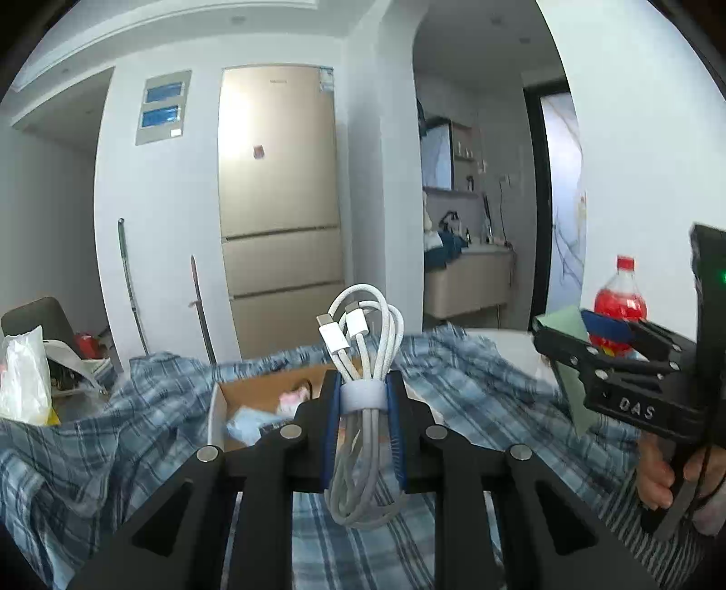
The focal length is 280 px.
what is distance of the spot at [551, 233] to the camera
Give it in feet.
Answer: 5.3
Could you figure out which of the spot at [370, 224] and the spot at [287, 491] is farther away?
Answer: spot at [370, 224]
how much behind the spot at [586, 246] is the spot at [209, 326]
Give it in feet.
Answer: 3.4
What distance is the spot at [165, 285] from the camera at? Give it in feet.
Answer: 4.4
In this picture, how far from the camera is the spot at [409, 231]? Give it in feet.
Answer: 4.7
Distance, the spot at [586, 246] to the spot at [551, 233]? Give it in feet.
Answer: 4.8
